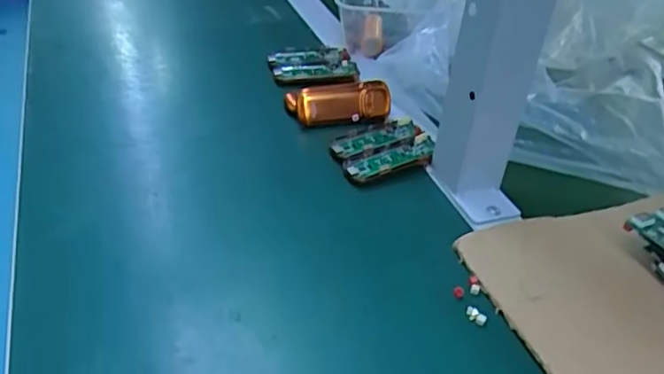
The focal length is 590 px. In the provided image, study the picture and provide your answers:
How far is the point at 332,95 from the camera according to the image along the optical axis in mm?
519

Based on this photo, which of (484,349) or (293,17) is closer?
(484,349)

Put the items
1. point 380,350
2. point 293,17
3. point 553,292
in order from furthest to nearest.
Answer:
point 293,17, point 553,292, point 380,350

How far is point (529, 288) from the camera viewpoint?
363 mm

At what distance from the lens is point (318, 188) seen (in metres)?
0.436

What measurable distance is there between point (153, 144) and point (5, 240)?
100.9 centimetres

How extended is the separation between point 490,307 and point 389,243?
7.6 centimetres

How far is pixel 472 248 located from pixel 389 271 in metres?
0.064

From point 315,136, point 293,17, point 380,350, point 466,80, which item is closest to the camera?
point 380,350

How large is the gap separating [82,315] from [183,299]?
0.189 feet

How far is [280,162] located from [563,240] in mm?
215

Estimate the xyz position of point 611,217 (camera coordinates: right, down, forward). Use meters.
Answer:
(0.201, 0.022, 0.426)

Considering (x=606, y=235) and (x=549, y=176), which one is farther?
(x=549, y=176)

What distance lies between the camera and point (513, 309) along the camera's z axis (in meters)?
0.355

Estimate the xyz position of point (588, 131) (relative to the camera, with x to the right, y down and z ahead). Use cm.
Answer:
(21.4, -4.6, 49.3)

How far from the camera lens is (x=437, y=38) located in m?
0.521

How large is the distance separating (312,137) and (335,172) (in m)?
0.049

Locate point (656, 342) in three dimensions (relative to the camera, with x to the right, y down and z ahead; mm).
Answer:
(187, 90, 341)

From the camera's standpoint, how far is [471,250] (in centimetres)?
39.4

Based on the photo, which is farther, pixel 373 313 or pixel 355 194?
pixel 355 194

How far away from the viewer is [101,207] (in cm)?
43.6

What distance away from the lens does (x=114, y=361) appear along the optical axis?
1.022 ft

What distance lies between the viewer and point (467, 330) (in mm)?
348
